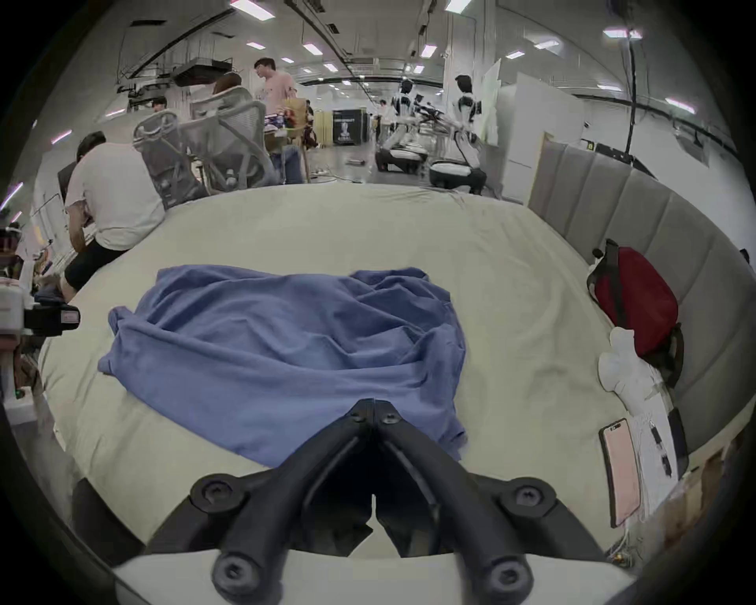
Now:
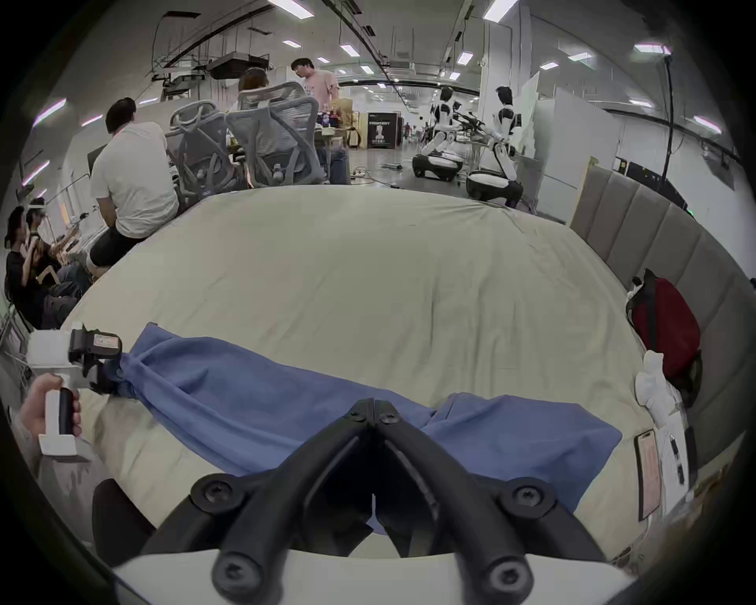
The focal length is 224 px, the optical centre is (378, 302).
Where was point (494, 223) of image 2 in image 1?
[436, 208]
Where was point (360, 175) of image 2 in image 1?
[322, 173]
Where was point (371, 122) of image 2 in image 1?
[336, 119]
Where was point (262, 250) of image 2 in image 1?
[200, 257]
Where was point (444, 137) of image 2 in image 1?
[405, 129]
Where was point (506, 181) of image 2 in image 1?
[468, 169]
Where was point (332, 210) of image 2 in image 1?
[271, 211]
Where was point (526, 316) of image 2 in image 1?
[454, 299]
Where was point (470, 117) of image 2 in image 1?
[428, 107]
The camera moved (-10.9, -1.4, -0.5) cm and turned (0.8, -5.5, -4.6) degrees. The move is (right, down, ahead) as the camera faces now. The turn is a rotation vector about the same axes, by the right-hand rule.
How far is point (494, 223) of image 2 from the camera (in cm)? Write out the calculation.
In image 1: (436, 208)
Lens distortion: too large to triangulate
Depth by eye ≈ 65.1 cm
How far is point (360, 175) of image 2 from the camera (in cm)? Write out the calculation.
In image 1: (322, 173)
Lens distortion: too large to triangulate
Depth by eye ≈ 313.2 cm
